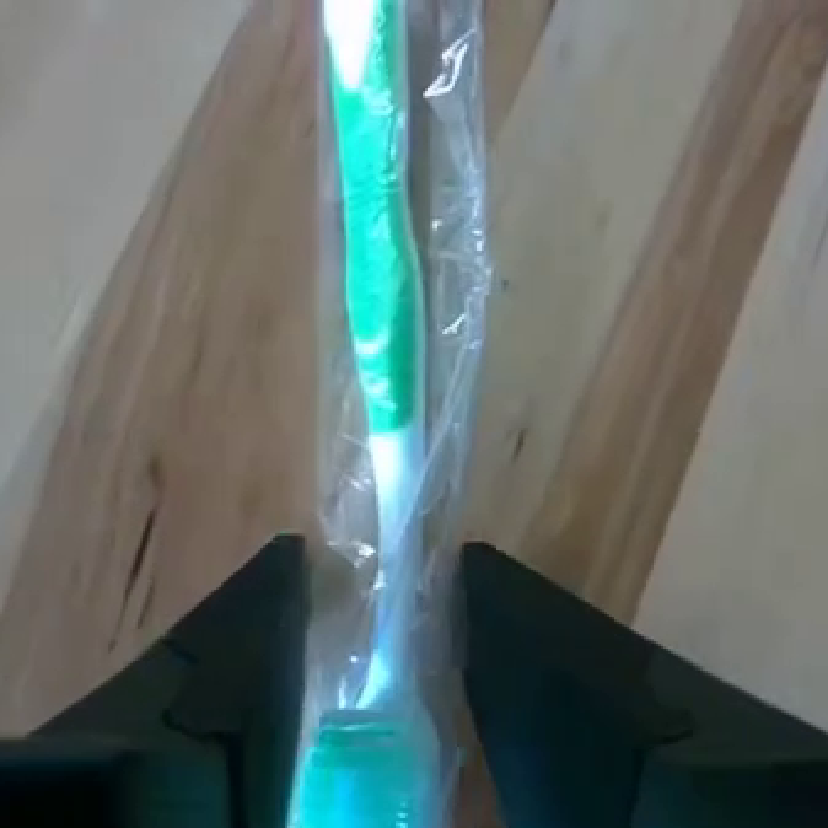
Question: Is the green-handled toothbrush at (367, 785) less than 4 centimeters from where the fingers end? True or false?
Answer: true

